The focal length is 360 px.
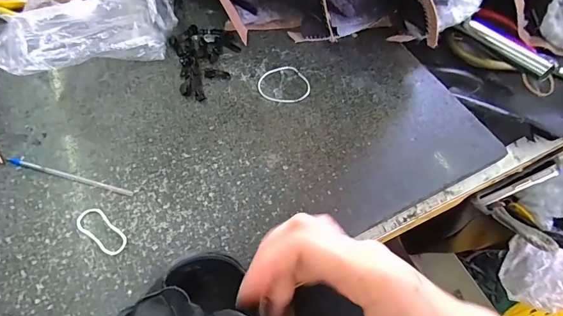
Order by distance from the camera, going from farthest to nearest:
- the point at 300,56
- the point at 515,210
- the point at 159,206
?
the point at 515,210 > the point at 300,56 > the point at 159,206

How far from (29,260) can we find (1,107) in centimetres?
17.3

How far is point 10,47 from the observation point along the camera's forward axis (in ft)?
1.003

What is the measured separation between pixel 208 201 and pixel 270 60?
0.188 meters

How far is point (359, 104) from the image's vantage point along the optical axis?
394 millimetres

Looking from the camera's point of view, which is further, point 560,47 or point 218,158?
point 560,47

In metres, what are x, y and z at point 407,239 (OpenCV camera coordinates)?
(0.176, 0.116, 0.528)

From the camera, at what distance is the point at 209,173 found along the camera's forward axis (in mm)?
332

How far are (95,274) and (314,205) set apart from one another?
0.189 meters

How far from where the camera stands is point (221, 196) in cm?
32.2

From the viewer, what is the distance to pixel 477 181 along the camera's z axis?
38.3 cm

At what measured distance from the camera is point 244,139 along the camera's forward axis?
0.355 meters

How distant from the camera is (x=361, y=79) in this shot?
16.29 inches

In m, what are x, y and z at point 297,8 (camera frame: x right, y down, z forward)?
(0.018, -0.182, 0.438)

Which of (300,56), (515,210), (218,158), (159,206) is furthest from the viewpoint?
(515,210)

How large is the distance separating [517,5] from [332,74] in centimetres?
24.4

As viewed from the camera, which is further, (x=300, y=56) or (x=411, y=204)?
(x=300, y=56)

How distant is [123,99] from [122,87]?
0.018 metres

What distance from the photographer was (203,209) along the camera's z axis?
1.030ft

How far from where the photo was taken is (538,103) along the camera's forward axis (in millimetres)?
435

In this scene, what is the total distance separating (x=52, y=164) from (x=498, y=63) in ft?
1.628

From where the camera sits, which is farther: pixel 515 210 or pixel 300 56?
pixel 515 210

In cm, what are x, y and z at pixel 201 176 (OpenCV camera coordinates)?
(-7.5, 1.7, 33.0)
